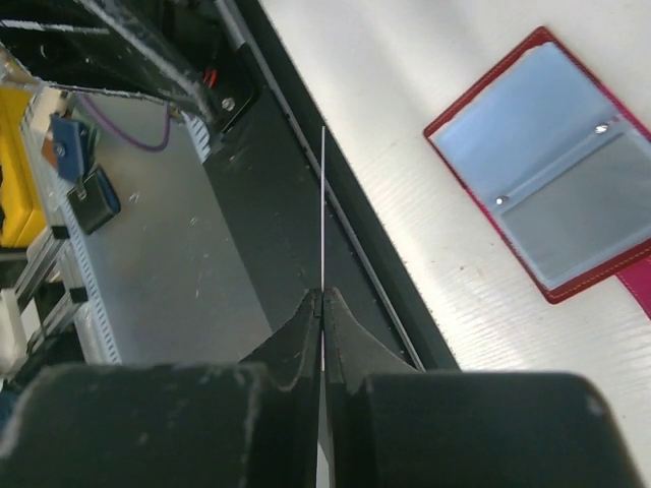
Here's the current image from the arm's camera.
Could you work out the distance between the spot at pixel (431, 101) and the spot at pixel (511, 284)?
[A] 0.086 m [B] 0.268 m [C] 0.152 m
C
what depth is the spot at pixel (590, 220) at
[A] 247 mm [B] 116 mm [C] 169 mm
A
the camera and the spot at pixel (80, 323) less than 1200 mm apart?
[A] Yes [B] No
A
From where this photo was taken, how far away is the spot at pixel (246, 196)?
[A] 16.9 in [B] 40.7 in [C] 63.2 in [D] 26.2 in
A
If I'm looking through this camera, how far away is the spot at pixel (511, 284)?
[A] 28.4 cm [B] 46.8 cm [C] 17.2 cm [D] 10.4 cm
A
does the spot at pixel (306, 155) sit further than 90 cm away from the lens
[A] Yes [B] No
B
